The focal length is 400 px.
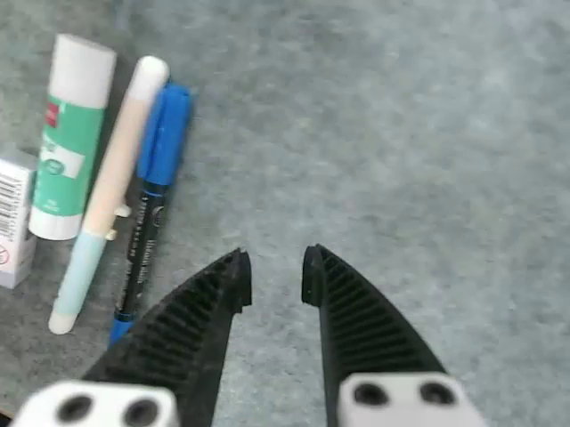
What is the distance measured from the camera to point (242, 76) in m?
0.162

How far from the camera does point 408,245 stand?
0.613 ft

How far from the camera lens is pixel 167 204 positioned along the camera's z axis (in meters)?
0.182

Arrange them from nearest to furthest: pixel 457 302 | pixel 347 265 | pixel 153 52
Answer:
pixel 347 265, pixel 153 52, pixel 457 302

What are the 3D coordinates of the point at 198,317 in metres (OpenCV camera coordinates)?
(-0.021, 0.027, 0.103)

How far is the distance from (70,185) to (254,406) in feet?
0.491

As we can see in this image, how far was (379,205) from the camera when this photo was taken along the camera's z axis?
18.0 centimetres

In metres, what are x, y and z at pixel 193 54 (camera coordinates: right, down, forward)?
(-0.034, -0.061, 0.159)

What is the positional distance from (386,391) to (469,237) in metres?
0.130

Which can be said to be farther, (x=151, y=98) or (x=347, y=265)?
(x=151, y=98)

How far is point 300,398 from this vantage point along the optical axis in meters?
0.221

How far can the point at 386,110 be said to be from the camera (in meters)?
0.165

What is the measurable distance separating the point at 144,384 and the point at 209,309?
0.094 ft

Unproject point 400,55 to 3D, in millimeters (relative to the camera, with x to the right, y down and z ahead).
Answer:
(47, -60, 158)

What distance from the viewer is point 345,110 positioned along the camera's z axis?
0.166m

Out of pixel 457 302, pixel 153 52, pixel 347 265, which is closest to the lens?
pixel 347 265

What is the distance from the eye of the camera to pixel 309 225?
0.184 meters

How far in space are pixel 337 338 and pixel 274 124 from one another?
10.1cm

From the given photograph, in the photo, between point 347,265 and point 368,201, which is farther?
point 368,201

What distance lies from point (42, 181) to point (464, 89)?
171 millimetres

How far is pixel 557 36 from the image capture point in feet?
0.506

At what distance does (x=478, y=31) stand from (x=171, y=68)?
0.119 m
